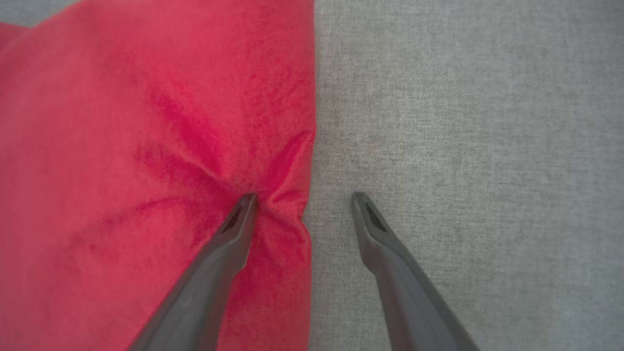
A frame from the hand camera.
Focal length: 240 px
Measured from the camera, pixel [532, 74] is 0.09 m away.
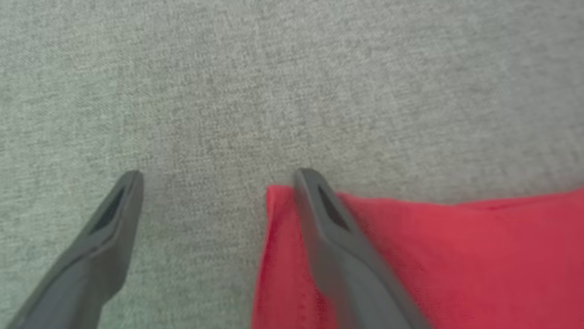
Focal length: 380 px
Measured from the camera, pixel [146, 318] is 0.09 m away.
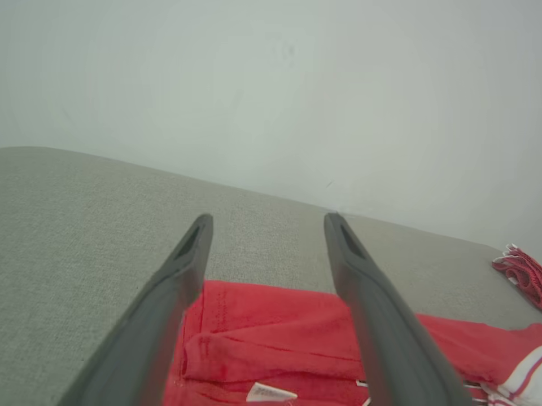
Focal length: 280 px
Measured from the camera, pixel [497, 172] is 0.71 m away.
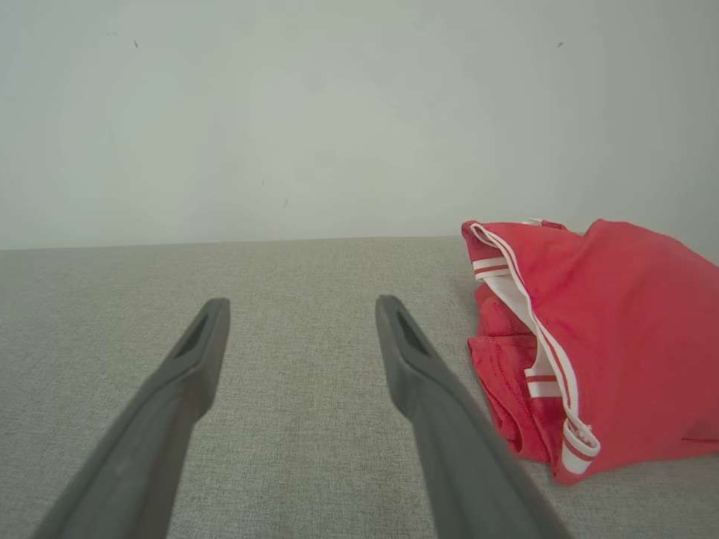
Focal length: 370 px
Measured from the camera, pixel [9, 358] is 0.26 m away.
